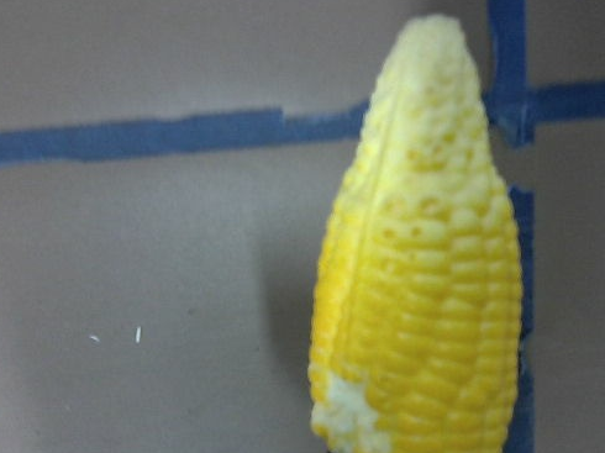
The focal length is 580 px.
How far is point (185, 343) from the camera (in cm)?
18.2
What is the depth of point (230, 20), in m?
0.16
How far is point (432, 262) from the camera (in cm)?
11.0
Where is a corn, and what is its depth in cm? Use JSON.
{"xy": [416, 320], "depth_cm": 11.2}
